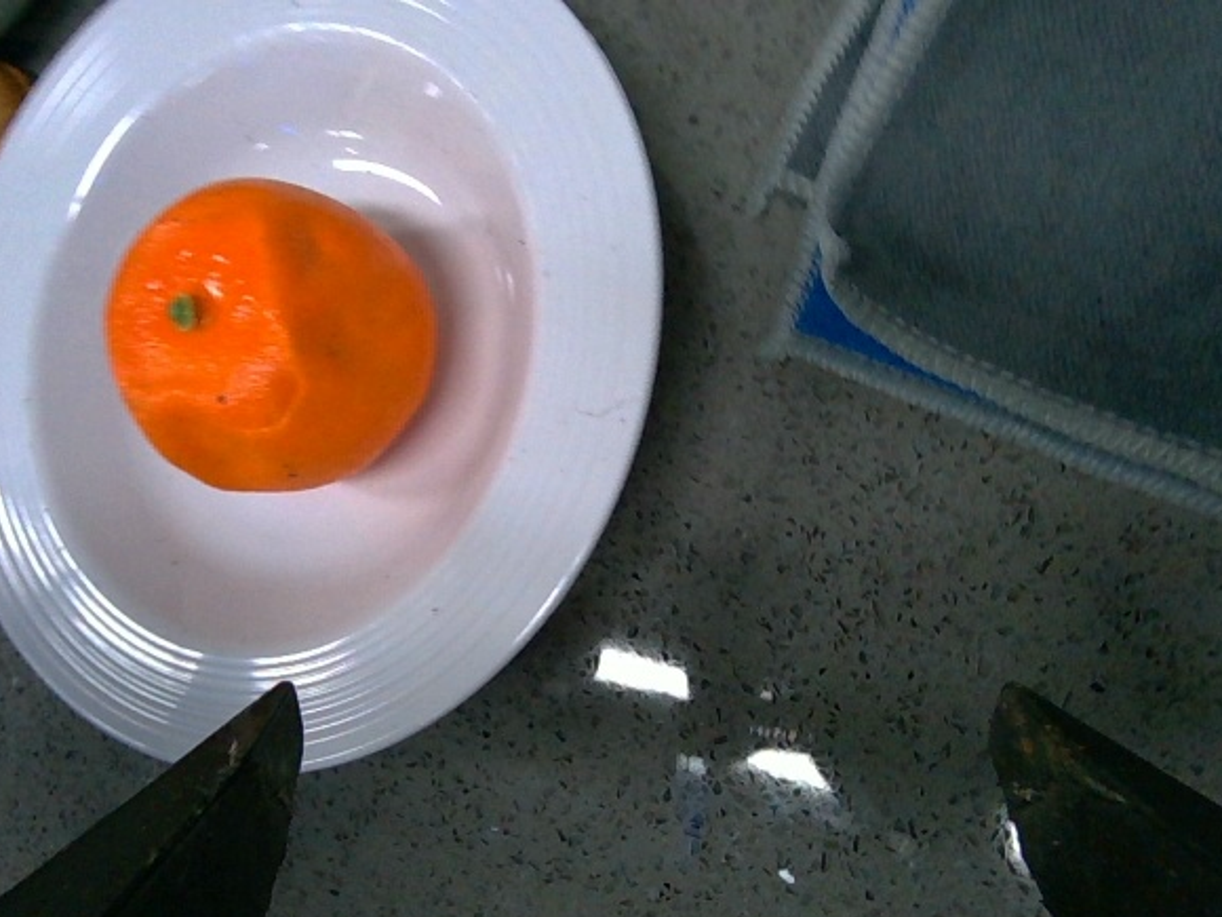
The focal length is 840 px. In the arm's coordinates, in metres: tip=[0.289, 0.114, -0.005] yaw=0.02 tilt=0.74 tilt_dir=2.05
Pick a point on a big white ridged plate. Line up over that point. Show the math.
Big white ridged plate: at (466, 121)
Where the gripper would land: (756, 665)
Gap right in the image ≈ -0.063 m
Gap up in the image ≈ 0.131 m
Image right, in the arm's axes = (cos(yaw), sin(yaw)) = (cos(0.02), sin(0.02)) = (1.000, 0.020)
Image up, in the arm's axes = (-sin(yaw), cos(yaw)) = (-0.020, 1.000)
Move = gap right × image right + gap up × image up = -0.063 × (1.000, 0.020) + 0.131 × (-0.020, 1.000) = (-0.066, 0.130) m
Goal = tip + move = (0.289, 0.114) + (-0.066, 0.130) = (0.223, 0.244) m
Distance to move = √((-0.066)² + 0.130²) = 0.146 m
Lined up before moving (within 0.02 m)? 0.146 ≥ 0.02, so no
